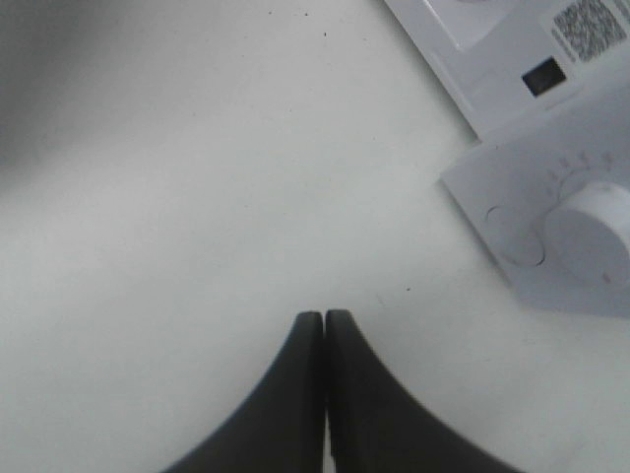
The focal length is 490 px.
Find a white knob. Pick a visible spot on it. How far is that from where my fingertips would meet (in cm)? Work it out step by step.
Where the fingertips would meet: pixel (316, 346), depth ≈ 12.0 cm
White knob: pixel (587, 229), depth ≈ 18.0 cm
Forward = object depth − fingertip depth = 18.0 − 12.0 = 6.0 cm
Right of the fingertips ≈ 9.8 cm
Down from the fingertips ≈ -2.7 cm
Straight-line distance = √(forward² + right² + down²) = √(6.0² + 9.8² + (-2.7)²) = 11.8 cm
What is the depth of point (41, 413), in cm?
23.1
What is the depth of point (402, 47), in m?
0.296
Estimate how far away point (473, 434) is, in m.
0.286
